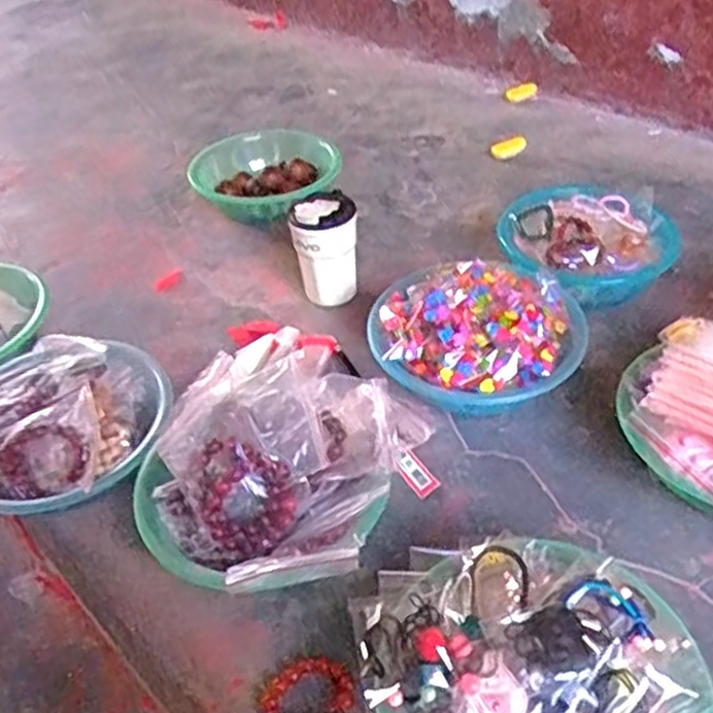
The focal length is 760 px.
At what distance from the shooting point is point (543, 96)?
4.822 feet

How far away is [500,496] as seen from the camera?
780 millimetres

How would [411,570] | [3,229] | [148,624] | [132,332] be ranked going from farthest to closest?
[3,229] → [132,332] → [148,624] → [411,570]

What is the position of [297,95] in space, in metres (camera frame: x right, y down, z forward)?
(-0.120, -0.528, 1.532)

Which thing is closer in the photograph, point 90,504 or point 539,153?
point 90,504

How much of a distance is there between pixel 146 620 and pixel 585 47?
1206mm

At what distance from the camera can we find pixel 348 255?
3.212ft

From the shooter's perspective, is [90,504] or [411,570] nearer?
[411,570]

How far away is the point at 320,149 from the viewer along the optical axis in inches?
48.54

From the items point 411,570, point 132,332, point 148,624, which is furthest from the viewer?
point 132,332

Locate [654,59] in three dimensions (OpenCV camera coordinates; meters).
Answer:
(0.523, -0.521, 1.325)

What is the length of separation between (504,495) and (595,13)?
3.251ft

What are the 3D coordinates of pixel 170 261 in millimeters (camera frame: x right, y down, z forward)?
(-283, -145, 1159)

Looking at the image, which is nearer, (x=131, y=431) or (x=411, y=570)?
(x=411, y=570)

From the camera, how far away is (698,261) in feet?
3.664

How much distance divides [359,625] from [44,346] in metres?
0.531

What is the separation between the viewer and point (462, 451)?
828 mm

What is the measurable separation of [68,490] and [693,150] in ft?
3.688

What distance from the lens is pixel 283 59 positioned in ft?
5.918

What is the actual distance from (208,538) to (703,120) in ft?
3.664

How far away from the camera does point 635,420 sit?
0.724m

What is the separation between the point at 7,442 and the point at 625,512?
62.5cm

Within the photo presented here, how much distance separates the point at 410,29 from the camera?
165.4cm
